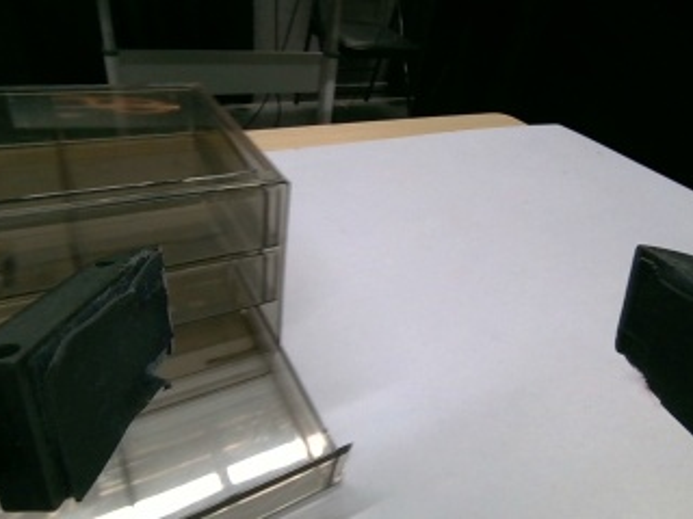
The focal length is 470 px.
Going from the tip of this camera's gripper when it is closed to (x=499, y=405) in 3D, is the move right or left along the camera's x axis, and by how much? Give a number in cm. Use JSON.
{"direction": "right", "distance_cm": 6.7}

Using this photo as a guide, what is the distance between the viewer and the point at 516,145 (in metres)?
0.554

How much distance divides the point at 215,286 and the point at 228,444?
0.071m

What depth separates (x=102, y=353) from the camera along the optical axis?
0.241 ft

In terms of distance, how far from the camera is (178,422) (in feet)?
0.711

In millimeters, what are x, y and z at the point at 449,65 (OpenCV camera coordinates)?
(310, -580, 1394)

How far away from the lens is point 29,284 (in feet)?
0.561

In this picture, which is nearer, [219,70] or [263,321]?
[263,321]

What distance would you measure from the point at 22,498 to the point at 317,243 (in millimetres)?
283

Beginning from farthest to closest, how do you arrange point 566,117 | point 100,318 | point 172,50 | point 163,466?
point 172,50, point 566,117, point 163,466, point 100,318

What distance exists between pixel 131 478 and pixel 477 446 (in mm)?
154

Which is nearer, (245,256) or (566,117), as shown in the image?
(245,256)

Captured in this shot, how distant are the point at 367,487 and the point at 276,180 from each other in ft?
0.448

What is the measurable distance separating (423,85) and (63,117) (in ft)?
4.680

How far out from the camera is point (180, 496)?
191 millimetres

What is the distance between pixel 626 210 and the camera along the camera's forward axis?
0.453 metres

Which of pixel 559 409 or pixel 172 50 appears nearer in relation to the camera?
pixel 559 409

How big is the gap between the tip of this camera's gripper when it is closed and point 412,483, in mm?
130

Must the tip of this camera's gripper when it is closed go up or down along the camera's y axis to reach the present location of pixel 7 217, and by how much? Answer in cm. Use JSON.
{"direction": "up", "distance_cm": 2.1}

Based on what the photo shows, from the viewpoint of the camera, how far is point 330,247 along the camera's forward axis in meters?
0.339

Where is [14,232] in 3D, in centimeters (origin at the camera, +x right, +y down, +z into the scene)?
(-11.0, -0.9, 15.9)

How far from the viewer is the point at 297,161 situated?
444mm

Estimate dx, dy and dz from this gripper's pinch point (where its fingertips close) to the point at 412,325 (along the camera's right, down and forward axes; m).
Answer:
(0.027, 0.033, 0.172)

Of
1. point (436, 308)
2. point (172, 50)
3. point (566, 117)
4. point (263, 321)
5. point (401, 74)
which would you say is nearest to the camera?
point (263, 321)

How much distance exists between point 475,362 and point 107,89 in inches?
9.97

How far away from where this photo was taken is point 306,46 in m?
2.139

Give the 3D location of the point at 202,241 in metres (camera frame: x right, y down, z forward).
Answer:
(-0.059, -0.008, 0.196)
